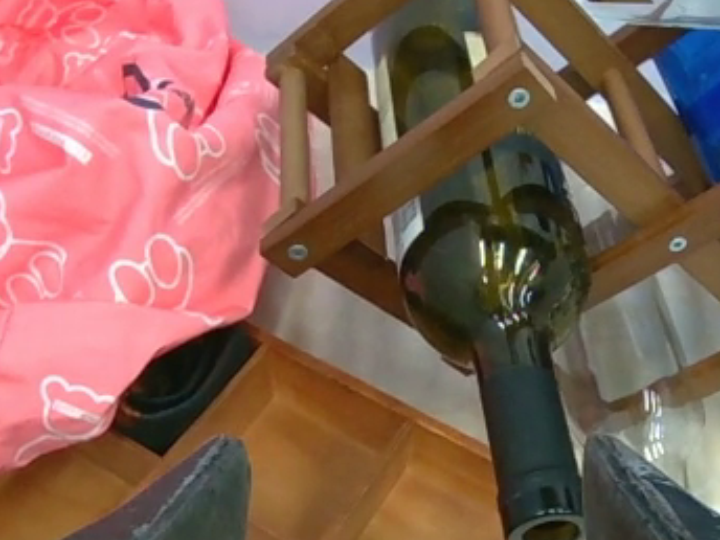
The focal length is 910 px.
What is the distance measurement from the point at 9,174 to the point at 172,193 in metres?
0.082

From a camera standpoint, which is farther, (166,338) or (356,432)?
(356,432)

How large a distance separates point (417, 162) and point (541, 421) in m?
0.103

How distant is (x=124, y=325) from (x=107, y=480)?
103 millimetres

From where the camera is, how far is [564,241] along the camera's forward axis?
13.35 inches

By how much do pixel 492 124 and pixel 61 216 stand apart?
19.3cm

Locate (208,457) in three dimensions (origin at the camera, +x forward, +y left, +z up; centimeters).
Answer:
(13.0, 2.2, -2.7)

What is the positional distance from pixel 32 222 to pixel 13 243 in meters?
0.014

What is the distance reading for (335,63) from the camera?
43.4 centimetres

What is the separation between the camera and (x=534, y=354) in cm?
31.3

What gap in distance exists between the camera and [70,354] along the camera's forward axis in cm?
37.7

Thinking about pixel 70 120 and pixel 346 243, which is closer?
pixel 346 243

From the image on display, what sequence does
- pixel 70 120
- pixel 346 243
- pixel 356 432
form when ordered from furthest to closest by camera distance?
pixel 356 432 → pixel 70 120 → pixel 346 243

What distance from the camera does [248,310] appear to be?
0.422 m

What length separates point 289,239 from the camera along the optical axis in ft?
1.139

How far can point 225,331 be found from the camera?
0.435 meters

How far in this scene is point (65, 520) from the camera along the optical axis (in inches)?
17.05

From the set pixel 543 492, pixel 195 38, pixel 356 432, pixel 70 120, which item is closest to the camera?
pixel 543 492

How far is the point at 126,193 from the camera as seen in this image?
1.284 ft

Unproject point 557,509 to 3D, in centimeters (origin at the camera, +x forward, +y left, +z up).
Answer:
(27.1, -6.1, -7.4)

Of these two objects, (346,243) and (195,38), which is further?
(195,38)

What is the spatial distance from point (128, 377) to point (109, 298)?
0.034 m

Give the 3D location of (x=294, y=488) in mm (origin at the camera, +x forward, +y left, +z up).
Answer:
(451, 33, -110)
